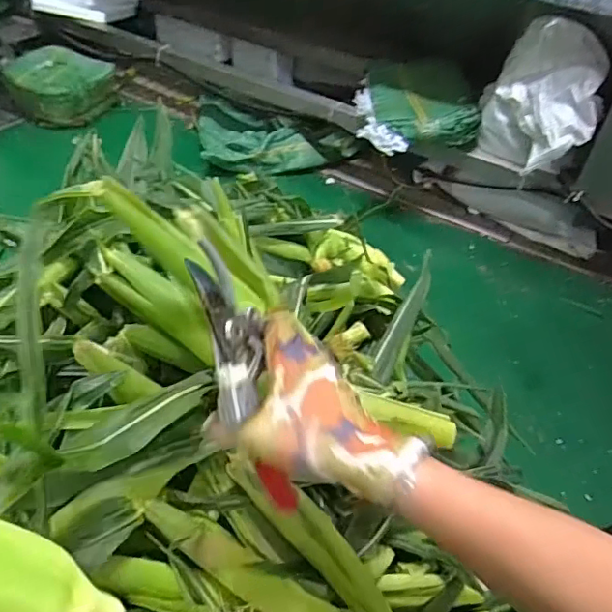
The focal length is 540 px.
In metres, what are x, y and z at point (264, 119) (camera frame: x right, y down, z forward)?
(-0.135, -0.609, 1.782)

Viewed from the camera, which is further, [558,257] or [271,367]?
[558,257]

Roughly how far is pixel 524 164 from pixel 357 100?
46.9 centimetres

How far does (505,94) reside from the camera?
1.255 meters

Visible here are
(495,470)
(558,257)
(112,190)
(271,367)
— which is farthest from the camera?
(558,257)

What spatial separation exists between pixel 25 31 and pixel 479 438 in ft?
7.442

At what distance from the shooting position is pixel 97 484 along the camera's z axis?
43.5 cm

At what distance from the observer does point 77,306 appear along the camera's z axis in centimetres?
59.1

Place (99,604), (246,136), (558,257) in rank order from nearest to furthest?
1. (99,604)
2. (558,257)
3. (246,136)

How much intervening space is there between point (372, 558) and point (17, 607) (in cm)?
30.7

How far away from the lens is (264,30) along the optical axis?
6.983ft

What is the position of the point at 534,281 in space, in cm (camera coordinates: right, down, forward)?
(59.4, -6.3, 141.4)

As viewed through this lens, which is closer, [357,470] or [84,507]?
[357,470]

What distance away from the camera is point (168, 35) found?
2146 mm

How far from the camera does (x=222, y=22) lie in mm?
2136

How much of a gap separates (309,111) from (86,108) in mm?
710

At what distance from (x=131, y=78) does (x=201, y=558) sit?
75.60 inches

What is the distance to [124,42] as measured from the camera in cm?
183.3

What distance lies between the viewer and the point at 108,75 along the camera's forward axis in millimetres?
1721

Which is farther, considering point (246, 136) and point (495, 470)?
point (246, 136)

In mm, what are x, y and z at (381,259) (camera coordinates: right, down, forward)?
(111, -68, 799)

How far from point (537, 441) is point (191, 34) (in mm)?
1929

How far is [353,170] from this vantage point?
167.1 centimetres
